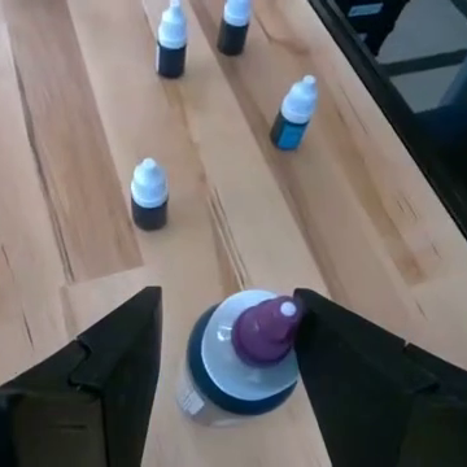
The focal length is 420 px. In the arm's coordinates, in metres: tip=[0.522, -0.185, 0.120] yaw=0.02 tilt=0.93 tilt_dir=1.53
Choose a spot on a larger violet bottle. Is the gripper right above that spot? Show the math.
Larger violet bottle: pixel (235, 363)
Spot straight below the gripper: (235, 312)
Gap right in the image ≈ 0.000 m
Gap up in the image ≈ -0.011 m
Image right, in the arm's axes = (cos(yaw), sin(yaw)) = (cos(0.02), sin(0.02)) = (1.000, 0.020)
Image up, in the arm's axes = (-sin(yaw), cos(yaw)) = (-0.020, 1.000)
Move = gap right * image right + gap up * image up = 0.000 * (1.000, 0.020) + (-0.011) * (-0.020, 1.000) = (0.000, -0.011) m
Target = tip + move = (0.522, -0.185) + (0.000, -0.011) = (0.522, -0.196) m
Length of the move = sqrt(0.000^2 + (-0.011)^2) = 0.011 m
Lined up (within 0.02 m)? 0.011 < 0.02, so yes
